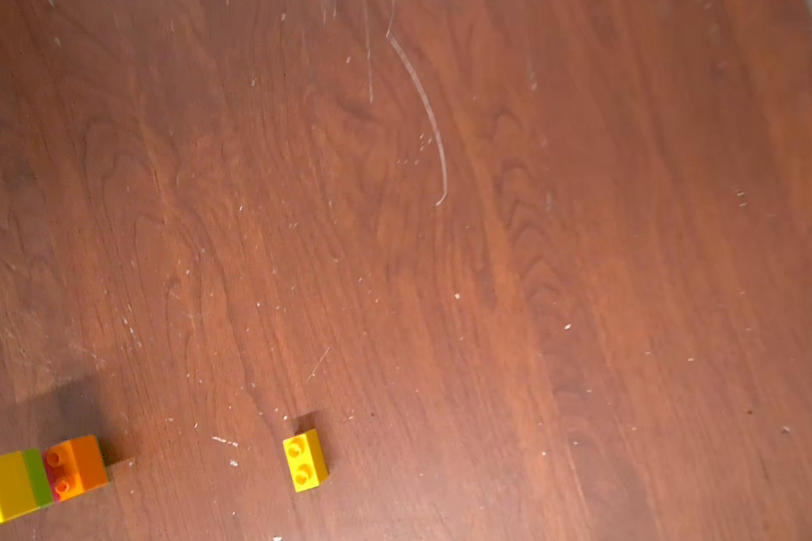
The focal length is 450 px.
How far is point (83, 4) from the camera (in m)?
0.324
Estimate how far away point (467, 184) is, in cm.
29.5
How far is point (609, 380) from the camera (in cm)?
28.7
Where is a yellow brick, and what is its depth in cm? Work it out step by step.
Position in the image: (305, 455)
Opposite edges: (299, 435), (313, 487)
Size in the image = √((313 - 299)² + (487 - 435)²) = 54 px
Physical size ≈ 3.2 cm
Depth = focal length · physical size / size in the image = 450 · 3.2 / 54 = 26.7 cm
